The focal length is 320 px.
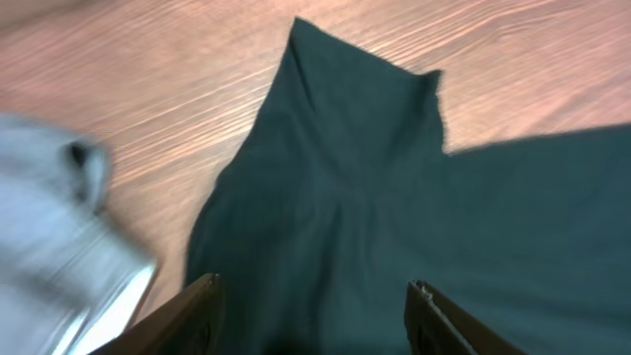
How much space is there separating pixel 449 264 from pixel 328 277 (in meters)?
0.105

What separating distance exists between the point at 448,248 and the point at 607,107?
0.706 ft

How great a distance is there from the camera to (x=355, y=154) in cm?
28.2

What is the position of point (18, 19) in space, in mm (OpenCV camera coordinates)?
(-253, -135, 271)

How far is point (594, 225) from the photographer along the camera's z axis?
11.49 inches

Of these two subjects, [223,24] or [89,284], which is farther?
[223,24]

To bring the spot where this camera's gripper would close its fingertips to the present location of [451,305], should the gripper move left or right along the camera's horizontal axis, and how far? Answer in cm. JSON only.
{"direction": "right", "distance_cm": 3.2}

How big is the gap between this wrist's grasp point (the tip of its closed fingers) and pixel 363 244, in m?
0.183

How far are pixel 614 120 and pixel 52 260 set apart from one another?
0.477 m

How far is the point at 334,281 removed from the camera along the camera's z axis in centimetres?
26.6

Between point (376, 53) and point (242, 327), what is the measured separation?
0.870 ft

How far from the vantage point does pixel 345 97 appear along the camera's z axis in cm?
28.8

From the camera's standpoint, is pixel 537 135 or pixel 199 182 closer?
pixel 199 182

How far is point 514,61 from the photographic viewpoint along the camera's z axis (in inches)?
12.08

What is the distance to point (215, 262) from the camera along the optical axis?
0.856 feet

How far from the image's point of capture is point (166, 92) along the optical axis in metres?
0.276

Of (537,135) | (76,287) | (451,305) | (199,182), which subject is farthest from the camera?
(537,135)

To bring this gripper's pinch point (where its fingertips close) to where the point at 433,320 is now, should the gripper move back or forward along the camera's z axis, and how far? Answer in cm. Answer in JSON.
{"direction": "back", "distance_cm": 2.1}

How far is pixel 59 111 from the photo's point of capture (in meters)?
0.267

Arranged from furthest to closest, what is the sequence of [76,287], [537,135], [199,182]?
[537,135], [199,182], [76,287]

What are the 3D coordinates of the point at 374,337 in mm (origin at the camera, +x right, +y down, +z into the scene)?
(48, 132, 263)

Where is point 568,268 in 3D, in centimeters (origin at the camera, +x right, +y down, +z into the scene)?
(22.7, 8.1, 28.5)

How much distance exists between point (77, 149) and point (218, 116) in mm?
106

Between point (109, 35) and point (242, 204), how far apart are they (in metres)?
0.189

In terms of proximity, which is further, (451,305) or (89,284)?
(89,284)

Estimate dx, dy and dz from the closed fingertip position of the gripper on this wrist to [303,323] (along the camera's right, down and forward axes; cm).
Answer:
(-1.0, 8.5, 16.5)

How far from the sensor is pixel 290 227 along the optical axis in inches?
10.62
